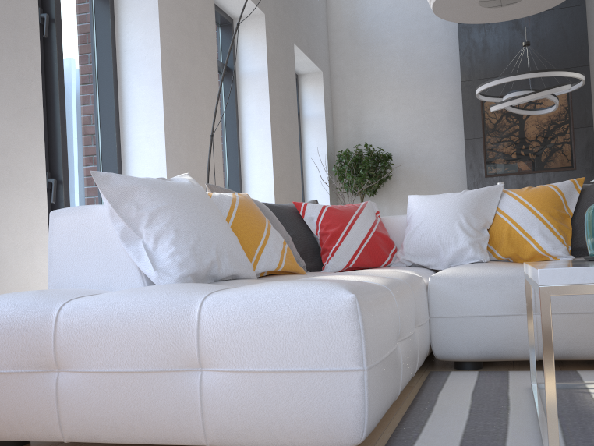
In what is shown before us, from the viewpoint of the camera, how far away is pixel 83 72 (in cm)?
465

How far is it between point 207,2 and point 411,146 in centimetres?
436

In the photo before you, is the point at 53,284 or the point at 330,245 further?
the point at 330,245

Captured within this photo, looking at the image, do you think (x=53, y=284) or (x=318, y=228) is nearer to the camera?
(x=53, y=284)

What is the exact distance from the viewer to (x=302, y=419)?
1.59 m

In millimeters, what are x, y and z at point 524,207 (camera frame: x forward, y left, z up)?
(3392, -1109, 77)

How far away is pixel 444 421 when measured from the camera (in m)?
1.95

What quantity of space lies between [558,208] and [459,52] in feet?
19.4

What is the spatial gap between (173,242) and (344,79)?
7.68 metres

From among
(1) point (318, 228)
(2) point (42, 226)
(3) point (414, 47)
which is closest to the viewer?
(2) point (42, 226)

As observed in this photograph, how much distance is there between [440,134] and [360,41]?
1701 mm

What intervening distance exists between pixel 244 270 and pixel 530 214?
1.58 m

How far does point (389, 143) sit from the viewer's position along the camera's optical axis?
9359mm

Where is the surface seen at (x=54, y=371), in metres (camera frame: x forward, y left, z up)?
(1.80, 0.64, -0.39)

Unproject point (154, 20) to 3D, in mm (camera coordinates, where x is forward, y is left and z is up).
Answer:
(4762, 970, 1377)

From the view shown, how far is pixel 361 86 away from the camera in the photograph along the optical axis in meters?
9.51

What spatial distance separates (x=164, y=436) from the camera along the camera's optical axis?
67.4 inches

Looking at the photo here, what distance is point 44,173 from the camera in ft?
11.2

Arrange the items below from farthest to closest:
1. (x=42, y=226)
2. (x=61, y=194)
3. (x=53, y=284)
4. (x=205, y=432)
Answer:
(x=61, y=194) → (x=42, y=226) → (x=53, y=284) → (x=205, y=432)

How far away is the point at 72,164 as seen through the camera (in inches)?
175

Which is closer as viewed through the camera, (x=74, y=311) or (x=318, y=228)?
(x=74, y=311)

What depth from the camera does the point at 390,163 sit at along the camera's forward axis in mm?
8996

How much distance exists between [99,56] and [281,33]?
309cm
